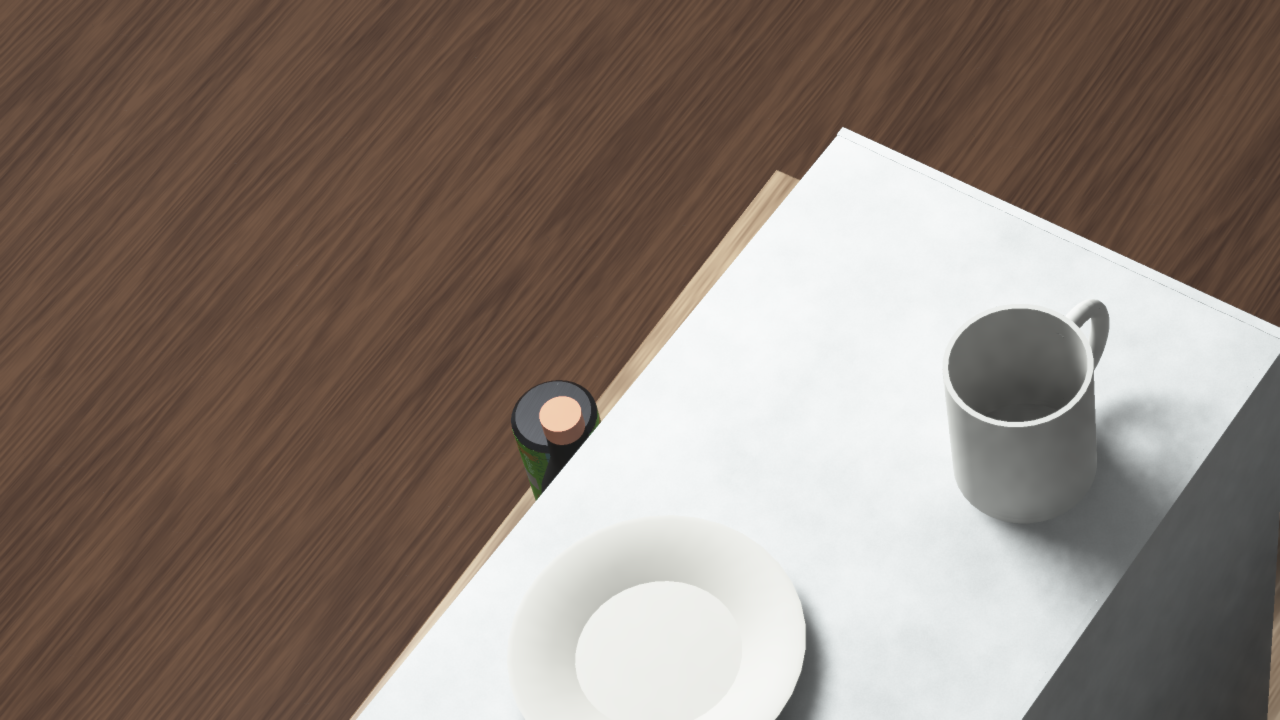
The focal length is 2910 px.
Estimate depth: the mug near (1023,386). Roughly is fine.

1.6 m.

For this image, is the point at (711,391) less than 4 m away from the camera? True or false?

true

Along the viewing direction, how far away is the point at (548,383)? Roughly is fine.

About 2.2 m from the camera.

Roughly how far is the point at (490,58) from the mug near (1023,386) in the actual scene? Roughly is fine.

Straight line: 2.0 m.

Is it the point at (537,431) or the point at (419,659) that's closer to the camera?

Should be the point at (419,659).

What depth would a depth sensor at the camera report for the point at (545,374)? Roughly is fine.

About 3.2 m.

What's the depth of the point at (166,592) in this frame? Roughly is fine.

About 3.1 m from the camera.

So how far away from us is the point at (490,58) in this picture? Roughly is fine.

The point at (490,58) sits about 3.5 m away.

